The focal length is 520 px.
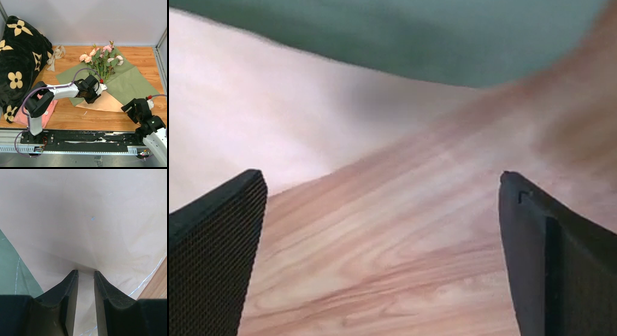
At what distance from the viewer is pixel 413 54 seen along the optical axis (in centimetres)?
17.1

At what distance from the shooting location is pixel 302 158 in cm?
22.0

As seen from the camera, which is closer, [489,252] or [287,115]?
[489,252]

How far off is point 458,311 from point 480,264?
2.6cm

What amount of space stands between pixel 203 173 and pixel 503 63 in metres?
0.17

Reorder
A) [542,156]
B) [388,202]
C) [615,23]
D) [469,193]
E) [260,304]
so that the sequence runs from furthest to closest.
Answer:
1. [260,304]
2. [388,202]
3. [469,193]
4. [542,156]
5. [615,23]

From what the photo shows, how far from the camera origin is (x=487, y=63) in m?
0.16

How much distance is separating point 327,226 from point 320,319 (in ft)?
0.19

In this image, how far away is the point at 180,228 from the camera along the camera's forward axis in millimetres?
101

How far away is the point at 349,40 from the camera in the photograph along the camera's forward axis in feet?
0.60

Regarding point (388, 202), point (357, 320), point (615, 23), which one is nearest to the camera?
point (615, 23)

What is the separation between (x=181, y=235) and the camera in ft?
0.32

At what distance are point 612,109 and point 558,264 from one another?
0.07 meters

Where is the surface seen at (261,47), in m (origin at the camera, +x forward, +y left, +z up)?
(0.206, 0.053, 0.049)

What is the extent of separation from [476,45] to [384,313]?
12.8 cm

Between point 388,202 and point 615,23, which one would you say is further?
point 388,202

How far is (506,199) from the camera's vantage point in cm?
14.0

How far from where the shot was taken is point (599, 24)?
137mm

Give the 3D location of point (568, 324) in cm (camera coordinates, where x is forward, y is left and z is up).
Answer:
(9.2, -3.0, -2.7)

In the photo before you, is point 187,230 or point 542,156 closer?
point 187,230

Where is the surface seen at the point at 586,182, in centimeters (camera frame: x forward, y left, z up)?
(15.8, -5.9, -0.4)

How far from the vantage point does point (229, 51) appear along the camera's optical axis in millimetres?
216
